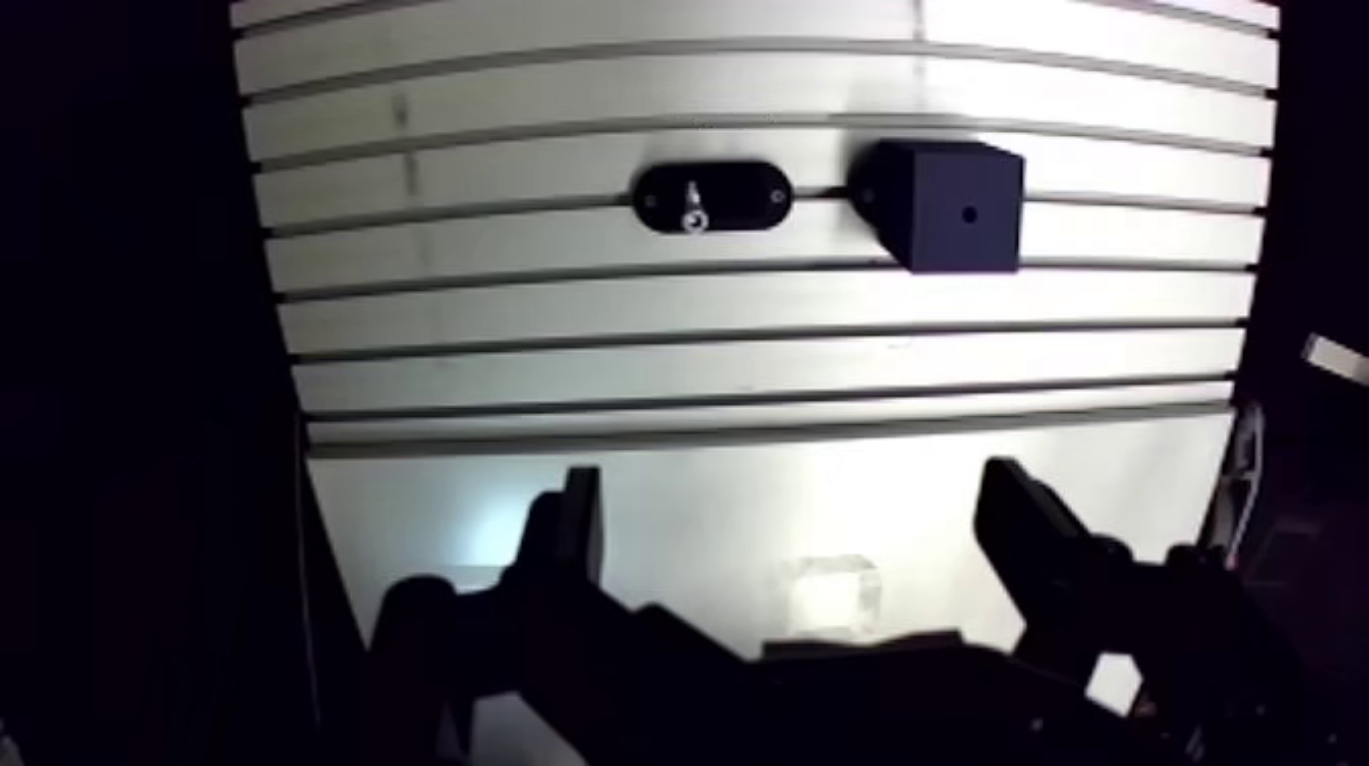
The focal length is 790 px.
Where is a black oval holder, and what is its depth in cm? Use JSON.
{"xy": [707, 200], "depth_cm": 49.0}
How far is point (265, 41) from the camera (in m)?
0.456
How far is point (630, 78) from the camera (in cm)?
47.4
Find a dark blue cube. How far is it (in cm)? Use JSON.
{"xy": [948, 202], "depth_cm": 43.6}
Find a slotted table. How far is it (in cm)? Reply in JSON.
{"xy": [612, 367], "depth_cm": 55.9}
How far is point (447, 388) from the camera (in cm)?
56.7
